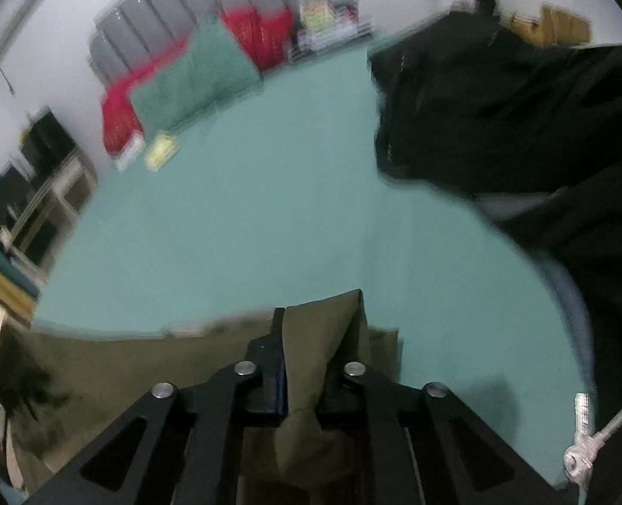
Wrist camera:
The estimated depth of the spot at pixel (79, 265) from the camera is 52.2 cm.
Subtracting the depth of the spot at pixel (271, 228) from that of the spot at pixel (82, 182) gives 110.0 cm.
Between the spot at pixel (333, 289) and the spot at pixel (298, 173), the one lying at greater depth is the spot at pixel (298, 173).
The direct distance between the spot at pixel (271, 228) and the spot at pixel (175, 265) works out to 15.0 cm.
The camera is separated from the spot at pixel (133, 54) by 103.8 cm.
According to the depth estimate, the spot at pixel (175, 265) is 33.2 cm from the camera.
